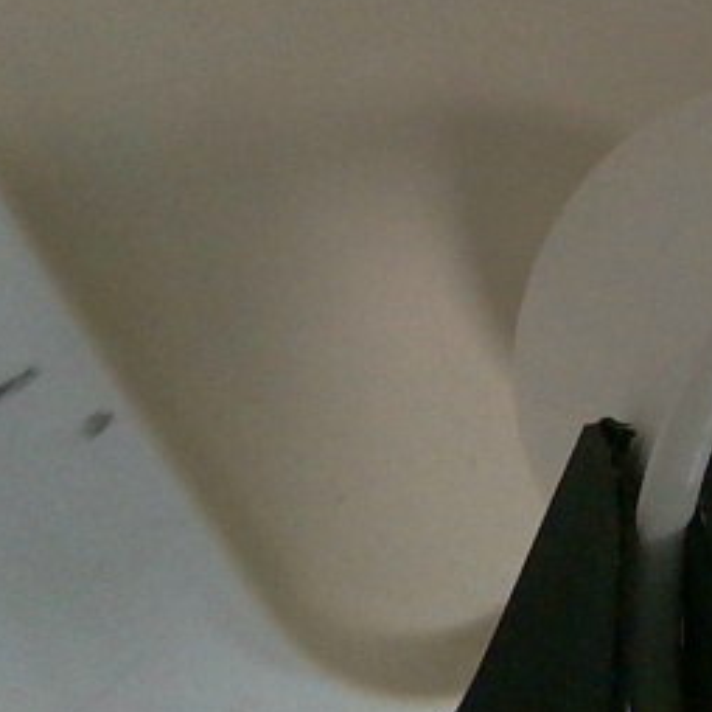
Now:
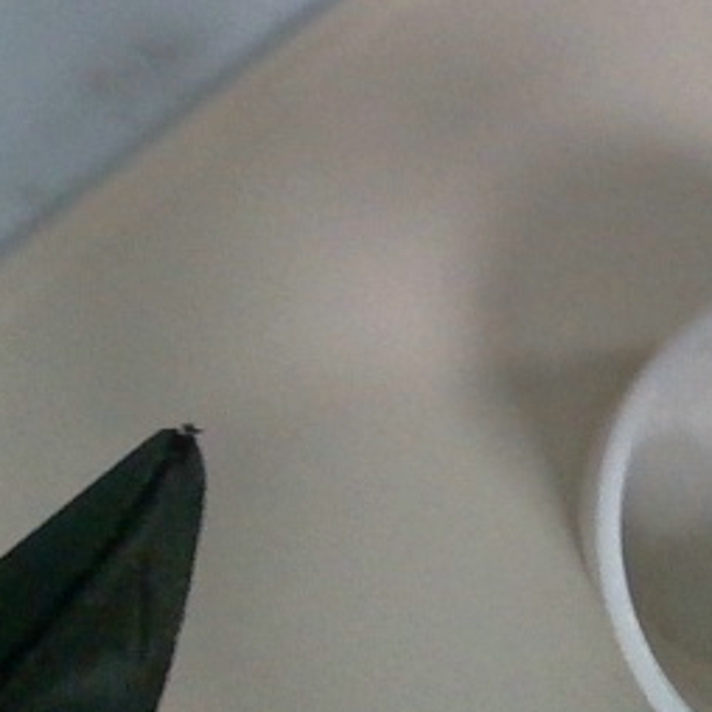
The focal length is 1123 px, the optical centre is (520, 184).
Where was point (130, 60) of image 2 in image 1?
out of view
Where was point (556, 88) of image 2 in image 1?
out of view
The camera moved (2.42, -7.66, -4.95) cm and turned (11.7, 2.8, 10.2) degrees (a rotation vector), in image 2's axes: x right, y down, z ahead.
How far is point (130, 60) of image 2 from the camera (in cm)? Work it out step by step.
Match in image 1: out of view, so can't triangulate
Estimated depth: about 29.2 cm
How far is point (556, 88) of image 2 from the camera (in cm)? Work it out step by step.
Match in image 1: out of view, so can't triangulate
Estimated depth: about 30.1 cm
